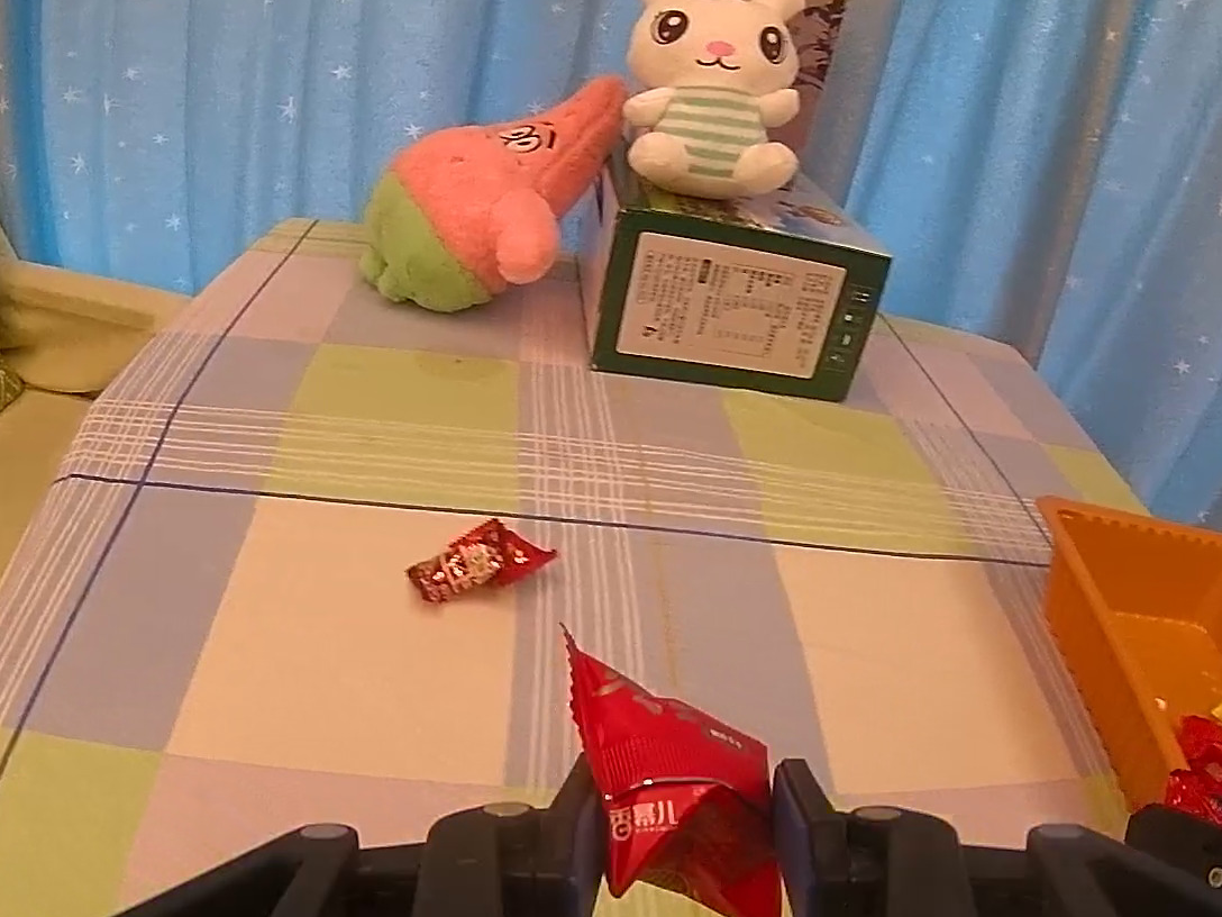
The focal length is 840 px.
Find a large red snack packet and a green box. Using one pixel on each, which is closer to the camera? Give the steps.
Large red snack packet: pixel (484, 557), depth ≈ 39.9 cm
Green box: pixel (765, 289), depth ≈ 58.6 cm
Comparison: 39.9 < 58.6
Closer: large red snack packet
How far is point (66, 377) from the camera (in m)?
0.952
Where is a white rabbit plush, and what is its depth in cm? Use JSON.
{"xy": [716, 61], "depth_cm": 51.1}
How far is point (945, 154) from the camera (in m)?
0.859
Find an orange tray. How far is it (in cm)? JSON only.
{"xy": [1165, 618], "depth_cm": 54.5}
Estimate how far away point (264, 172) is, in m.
0.921
